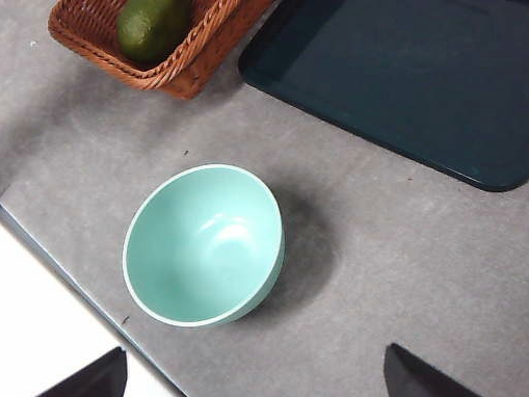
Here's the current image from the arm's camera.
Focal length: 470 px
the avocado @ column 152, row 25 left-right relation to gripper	Left.
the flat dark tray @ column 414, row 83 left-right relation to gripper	Right.
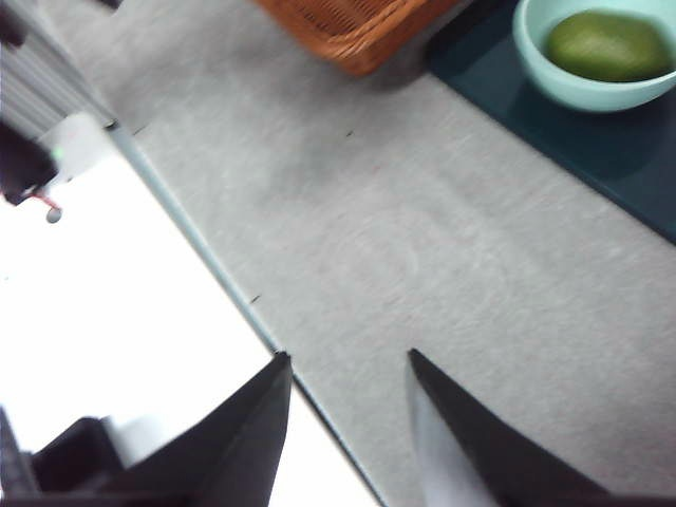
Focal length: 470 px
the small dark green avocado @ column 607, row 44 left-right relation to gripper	Right.
